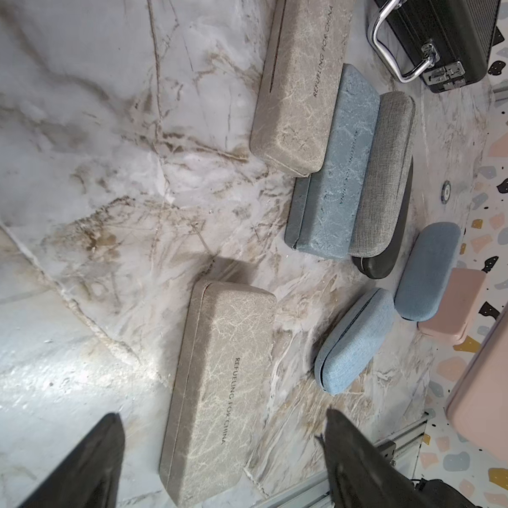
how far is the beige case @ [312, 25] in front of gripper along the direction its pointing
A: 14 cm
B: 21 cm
B

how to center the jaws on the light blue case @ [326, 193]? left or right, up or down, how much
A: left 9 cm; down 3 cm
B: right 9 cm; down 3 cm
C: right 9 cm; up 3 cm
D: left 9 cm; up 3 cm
C

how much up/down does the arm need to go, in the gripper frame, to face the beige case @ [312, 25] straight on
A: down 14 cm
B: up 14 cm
B

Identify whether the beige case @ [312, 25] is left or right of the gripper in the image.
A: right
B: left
A

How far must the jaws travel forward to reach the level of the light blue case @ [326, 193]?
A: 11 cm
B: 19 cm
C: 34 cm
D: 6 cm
B

